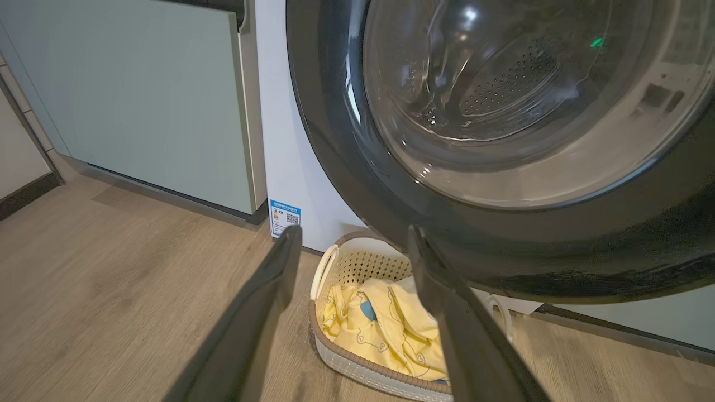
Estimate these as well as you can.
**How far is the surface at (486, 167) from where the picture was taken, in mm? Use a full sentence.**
From where the picture was taken, the surface at (486, 167) is about 378 mm away.

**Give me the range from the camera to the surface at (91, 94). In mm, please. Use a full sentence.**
The depth of the surface at (91, 94) is 487 mm.

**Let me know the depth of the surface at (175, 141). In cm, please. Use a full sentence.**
From the lens, the surface at (175, 141) is about 50.9 cm away.

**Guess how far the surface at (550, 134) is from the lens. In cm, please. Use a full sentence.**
The surface at (550, 134) lies at roughly 34.6 cm from the camera.

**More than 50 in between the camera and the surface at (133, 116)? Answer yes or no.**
no

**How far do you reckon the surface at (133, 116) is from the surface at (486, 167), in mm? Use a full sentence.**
Measured point to point, the surface at (133, 116) and the surface at (486, 167) are 620 mm apart.

